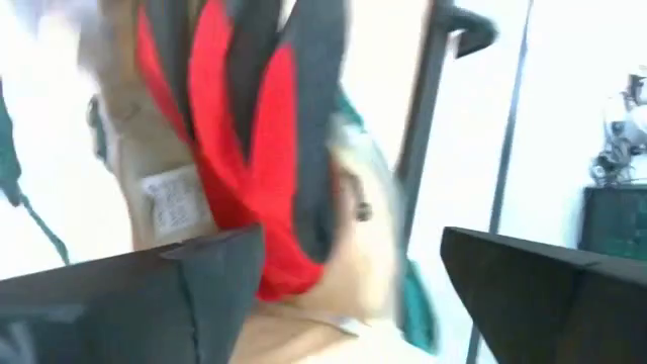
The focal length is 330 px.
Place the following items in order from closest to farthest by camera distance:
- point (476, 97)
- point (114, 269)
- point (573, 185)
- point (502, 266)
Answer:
point (114, 269)
point (502, 266)
point (476, 97)
point (573, 185)

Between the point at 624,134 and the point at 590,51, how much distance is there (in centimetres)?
65.8

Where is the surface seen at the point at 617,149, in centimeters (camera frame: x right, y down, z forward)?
(204.8, -24.2, 227.7)

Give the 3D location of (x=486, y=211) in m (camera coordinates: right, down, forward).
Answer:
(0.827, 0.144, 1.668)

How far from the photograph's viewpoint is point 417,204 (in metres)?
0.311

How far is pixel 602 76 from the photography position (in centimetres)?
220.1

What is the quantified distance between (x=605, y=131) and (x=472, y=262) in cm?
288.5

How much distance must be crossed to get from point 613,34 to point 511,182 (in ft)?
4.920

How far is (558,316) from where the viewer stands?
68 mm

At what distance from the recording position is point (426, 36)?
324mm

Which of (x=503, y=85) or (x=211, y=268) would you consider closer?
(x=211, y=268)

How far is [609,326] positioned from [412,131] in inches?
10.32

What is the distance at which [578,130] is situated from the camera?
6.855ft

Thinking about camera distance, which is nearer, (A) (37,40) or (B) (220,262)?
(B) (220,262)

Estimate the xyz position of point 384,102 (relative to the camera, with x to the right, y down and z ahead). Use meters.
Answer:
(0.056, -0.076, 0.307)

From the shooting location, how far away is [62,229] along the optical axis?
0.636ft

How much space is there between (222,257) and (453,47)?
13.53 inches

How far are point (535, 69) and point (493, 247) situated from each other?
221.3cm

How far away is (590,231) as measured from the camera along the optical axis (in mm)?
2210

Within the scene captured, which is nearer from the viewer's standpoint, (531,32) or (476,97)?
(476,97)

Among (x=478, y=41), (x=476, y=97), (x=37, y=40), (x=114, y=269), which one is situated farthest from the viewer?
(x=476, y=97)

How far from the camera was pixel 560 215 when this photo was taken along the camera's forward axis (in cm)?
202.3

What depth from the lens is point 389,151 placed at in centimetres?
30.7
